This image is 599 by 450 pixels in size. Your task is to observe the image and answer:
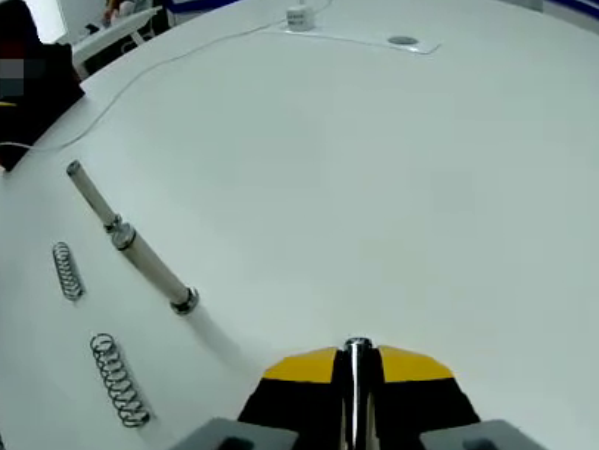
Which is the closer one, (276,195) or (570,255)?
(570,255)

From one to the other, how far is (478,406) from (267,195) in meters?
0.16

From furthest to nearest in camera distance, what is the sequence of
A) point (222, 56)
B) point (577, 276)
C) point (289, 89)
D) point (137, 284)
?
point (222, 56) > point (289, 89) > point (137, 284) > point (577, 276)

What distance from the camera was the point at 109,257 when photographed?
187mm

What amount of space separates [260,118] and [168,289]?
6.74 inches

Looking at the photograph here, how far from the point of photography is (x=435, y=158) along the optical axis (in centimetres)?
18.7

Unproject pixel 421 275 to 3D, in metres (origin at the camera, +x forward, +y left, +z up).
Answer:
(0.140, -0.057, -0.025)

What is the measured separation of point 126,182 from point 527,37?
594 millimetres

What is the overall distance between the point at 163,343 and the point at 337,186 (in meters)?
0.13

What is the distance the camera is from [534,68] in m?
0.26

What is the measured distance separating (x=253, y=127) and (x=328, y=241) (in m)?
0.14

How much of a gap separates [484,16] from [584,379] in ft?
2.06

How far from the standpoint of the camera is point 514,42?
12.73 inches

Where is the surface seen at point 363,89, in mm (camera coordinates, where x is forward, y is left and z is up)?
(262, -56, 124)

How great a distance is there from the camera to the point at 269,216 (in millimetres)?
182

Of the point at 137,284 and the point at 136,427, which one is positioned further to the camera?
the point at 137,284

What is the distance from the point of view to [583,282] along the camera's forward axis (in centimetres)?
11.0

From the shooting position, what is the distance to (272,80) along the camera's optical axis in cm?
30.6

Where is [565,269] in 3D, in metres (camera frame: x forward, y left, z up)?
(0.119, -0.137, -0.027)

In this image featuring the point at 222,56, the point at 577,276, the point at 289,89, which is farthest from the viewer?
the point at 222,56

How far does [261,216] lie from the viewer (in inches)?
7.23

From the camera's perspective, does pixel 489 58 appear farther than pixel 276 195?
Yes

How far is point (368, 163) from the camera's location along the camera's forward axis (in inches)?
7.70
